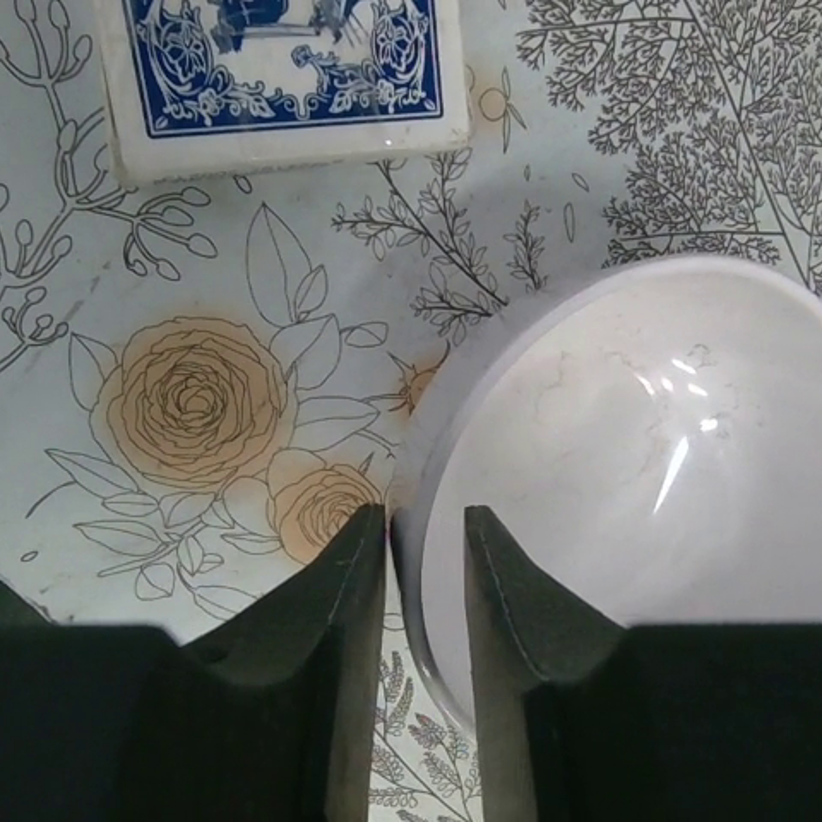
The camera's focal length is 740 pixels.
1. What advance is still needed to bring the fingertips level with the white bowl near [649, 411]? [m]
Depth-wise, along the approach, the white bowl near [649, 411] lies in front of the fingers by 0.036 m.
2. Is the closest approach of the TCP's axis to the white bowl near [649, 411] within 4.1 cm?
No
